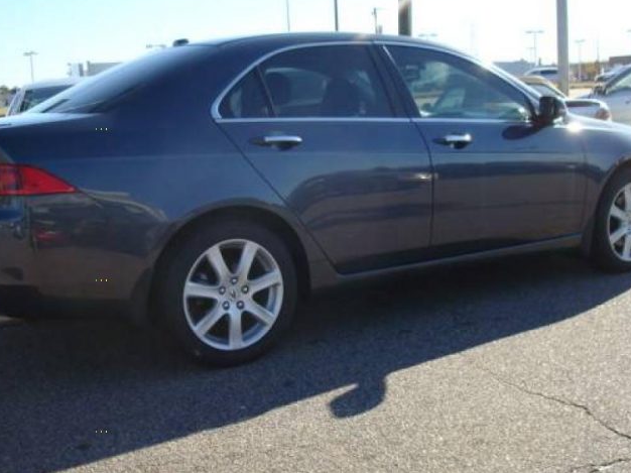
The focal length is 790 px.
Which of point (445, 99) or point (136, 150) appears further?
point (445, 99)

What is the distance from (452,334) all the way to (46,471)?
2292 mm

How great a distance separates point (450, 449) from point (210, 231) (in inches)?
60.0

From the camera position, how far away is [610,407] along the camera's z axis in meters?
3.38

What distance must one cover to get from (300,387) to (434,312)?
1376 mm

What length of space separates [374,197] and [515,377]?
1191 mm

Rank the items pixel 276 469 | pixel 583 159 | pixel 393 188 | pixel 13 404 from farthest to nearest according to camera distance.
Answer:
1. pixel 583 159
2. pixel 393 188
3. pixel 13 404
4. pixel 276 469

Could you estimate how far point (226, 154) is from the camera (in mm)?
3841

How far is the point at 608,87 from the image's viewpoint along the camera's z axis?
13060 mm

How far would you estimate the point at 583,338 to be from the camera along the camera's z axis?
4.23 meters

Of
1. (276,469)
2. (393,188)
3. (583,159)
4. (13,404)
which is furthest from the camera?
(583,159)

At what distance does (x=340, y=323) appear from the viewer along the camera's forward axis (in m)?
4.66

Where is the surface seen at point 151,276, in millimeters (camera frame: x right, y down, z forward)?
(-768, 189, 3692)

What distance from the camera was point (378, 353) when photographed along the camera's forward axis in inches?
162

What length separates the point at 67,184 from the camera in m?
3.49

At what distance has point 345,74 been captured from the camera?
4422 millimetres

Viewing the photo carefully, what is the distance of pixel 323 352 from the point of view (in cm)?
415

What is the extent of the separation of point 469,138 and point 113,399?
2492 millimetres

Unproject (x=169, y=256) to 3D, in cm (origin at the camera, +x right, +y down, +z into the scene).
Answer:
(-69, 10, 375)

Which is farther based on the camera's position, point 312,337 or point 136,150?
point 312,337

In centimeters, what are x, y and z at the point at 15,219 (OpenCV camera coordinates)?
(-132, -8, 345)

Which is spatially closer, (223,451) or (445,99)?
(223,451)

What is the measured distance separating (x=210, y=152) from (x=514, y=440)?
1890 mm
